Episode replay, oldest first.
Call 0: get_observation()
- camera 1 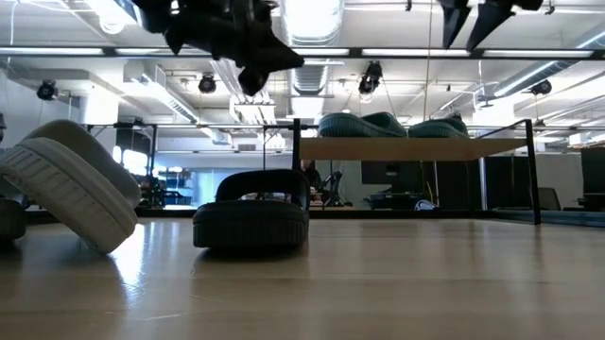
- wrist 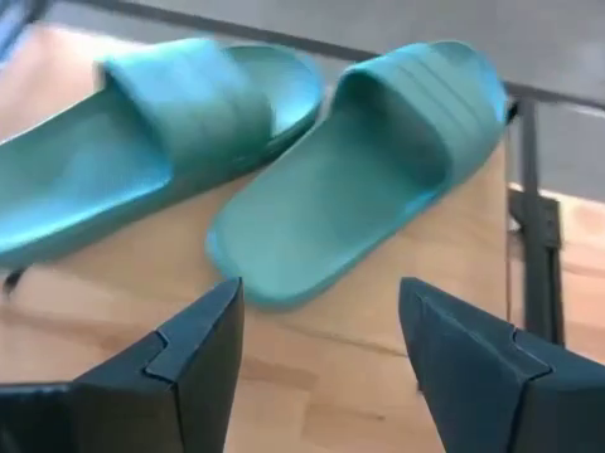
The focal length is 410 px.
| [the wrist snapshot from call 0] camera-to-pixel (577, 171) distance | 1355 mm. |
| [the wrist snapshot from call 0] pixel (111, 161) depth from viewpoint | 262 mm. |
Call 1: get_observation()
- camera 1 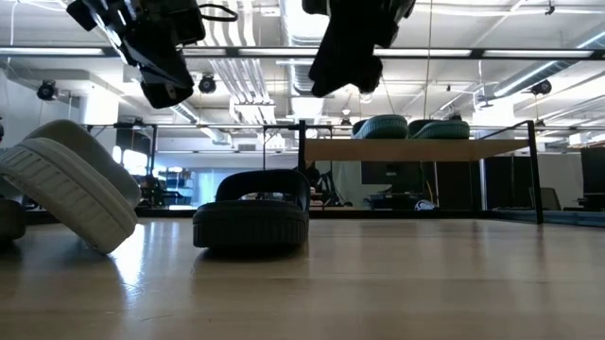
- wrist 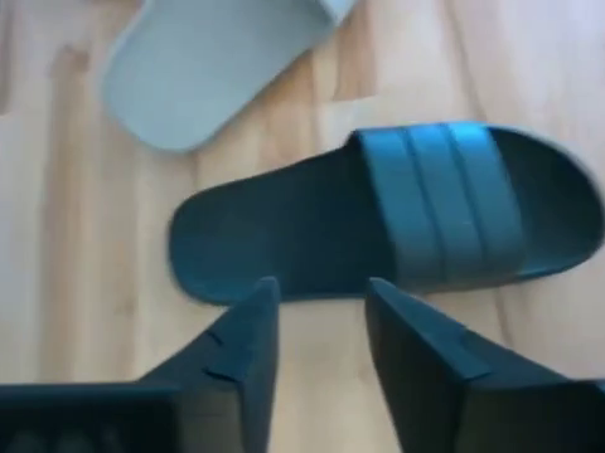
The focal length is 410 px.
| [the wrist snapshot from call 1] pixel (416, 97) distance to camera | 276 mm. |
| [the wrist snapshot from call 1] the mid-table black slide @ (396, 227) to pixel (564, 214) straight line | 98 mm. |
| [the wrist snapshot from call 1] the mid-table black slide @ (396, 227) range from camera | 193 mm. |
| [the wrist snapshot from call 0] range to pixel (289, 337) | 382 mm. |
